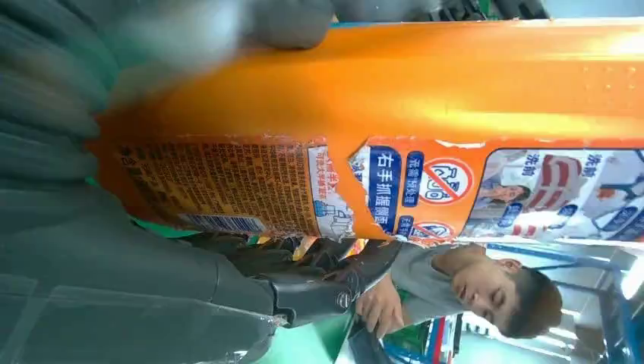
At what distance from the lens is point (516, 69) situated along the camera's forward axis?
0.084 metres

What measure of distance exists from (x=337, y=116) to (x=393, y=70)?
0.020 meters

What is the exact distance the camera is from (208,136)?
0.100 metres

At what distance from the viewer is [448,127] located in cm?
8.8

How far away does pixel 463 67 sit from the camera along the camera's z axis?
8.6 cm

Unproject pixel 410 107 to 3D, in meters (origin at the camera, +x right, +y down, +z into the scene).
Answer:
(0.024, -0.021, 0.089)

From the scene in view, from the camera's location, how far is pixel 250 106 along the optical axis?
3.79 inches

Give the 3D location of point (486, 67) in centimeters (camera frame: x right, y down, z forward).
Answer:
(4.3, -3.1, 8.5)

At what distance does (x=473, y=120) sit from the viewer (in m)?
0.087

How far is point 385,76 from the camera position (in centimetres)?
9.0

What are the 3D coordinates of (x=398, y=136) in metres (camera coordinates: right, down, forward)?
(0.021, -0.013, 0.090)

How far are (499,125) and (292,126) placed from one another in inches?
2.22

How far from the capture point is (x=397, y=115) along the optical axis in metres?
0.089

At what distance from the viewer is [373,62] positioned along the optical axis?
91mm
